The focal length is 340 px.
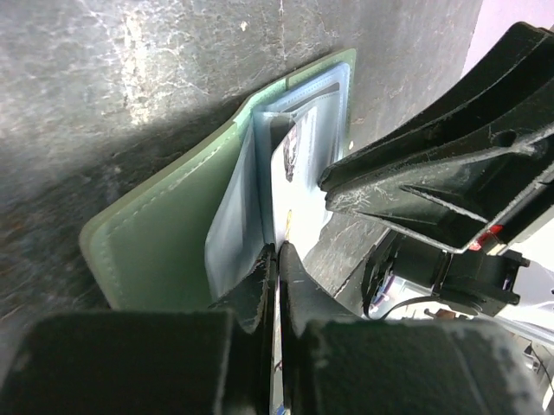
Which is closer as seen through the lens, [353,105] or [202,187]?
[202,187]

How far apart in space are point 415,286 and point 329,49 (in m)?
0.368

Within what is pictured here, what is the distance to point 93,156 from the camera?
3.31 inches

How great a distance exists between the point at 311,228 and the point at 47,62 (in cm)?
14.0

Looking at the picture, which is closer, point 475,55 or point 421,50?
point 421,50

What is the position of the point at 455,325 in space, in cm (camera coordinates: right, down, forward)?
(1.7, 1.1, 3.3)

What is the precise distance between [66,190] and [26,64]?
1.11 inches

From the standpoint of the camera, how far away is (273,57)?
0.132 m

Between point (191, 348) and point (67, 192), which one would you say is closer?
point (191, 348)

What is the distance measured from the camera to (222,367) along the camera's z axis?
31mm

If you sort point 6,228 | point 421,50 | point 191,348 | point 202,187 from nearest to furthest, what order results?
1. point 191,348
2. point 6,228
3. point 202,187
4. point 421,50

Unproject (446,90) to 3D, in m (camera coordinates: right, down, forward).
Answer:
(0.240, -0.173, 0.492)

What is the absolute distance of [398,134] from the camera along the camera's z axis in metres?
0.171

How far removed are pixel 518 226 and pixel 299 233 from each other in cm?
11.3

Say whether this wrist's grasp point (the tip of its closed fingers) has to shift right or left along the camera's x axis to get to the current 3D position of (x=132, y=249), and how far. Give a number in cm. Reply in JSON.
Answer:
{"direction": "left", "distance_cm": 4.1}

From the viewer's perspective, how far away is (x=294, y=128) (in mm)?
132

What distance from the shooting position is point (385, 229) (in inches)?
17.02

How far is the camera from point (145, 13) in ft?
0.274

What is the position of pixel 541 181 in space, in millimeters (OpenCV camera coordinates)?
(117, -12, 152)

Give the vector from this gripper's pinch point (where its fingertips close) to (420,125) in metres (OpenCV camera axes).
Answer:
(0.071, -0.061, 0.019)

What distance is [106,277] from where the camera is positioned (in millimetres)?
92

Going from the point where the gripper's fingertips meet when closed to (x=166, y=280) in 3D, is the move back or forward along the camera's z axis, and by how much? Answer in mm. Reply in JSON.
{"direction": "back", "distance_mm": 37}

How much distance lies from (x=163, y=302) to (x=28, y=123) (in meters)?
0.067

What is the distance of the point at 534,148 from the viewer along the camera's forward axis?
14.4 cm

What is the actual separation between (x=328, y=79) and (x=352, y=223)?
6.34 inches

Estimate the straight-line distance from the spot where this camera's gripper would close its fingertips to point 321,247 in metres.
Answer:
0.104

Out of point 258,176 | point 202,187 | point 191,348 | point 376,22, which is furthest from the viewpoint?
point 376,22
